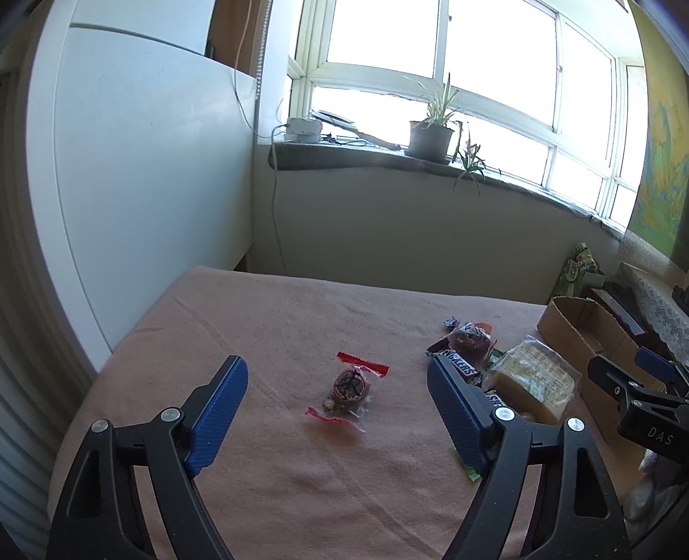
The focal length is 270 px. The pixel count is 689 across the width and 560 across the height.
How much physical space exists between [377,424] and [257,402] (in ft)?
0.381

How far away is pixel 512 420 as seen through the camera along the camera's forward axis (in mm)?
63

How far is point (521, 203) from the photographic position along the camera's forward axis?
737 millimetres

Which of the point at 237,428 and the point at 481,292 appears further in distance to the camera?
the point at 481,292

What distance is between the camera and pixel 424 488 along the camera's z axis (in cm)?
17.1

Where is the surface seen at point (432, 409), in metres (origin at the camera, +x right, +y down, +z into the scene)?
(0.091, 0.133, 0.250)

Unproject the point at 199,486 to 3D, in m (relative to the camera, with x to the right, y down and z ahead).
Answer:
(-0.113, 0.162, 0.146)

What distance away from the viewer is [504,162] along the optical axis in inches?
52.66

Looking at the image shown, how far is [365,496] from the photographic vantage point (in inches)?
6.47

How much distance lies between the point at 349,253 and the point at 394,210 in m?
0.185

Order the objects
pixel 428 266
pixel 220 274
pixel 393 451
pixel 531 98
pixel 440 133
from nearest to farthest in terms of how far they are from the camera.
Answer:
pixel 393 451, pixel 220 274, pixel 440 133, pixel 428 266, pixel 531 98

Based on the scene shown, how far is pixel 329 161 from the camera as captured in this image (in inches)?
27.51

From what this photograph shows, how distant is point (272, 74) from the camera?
0.645 meters

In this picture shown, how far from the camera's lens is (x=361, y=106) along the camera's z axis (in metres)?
1.236

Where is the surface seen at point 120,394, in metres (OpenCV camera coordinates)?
(-0.234, 0.119, 0.194)

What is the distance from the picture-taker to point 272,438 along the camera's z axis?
0.666ft

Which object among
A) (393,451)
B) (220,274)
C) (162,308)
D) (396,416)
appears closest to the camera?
(393,451)

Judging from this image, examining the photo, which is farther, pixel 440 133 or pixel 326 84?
pixel 326 84

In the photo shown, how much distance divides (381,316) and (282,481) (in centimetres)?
25.5

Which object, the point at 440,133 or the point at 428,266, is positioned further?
the point at 428,266

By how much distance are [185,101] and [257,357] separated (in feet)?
1.350

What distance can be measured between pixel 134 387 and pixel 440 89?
1.679 m

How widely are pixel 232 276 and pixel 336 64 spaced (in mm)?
1330
